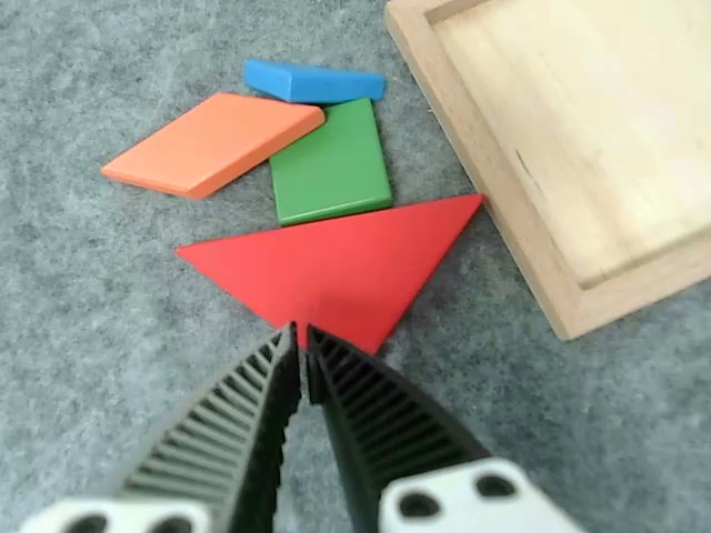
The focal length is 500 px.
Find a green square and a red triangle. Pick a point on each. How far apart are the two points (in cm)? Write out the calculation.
Green square: at (329, 174), depth ~ 16.0 cm
Red triangle: at (347, 274), depth ~ 15.0 cm
Difference across the image ~ 3.2 cm
Depth difference = 16.0 - 15.0 = 1.0 cm
Distance = sqrt(difference across the image**2 + depth difference**2) = sqrt(3.2**2 + 1.0**2) = 3.4 cm
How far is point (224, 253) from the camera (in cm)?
15.7
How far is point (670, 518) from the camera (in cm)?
13.4
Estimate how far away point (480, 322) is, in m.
0.152
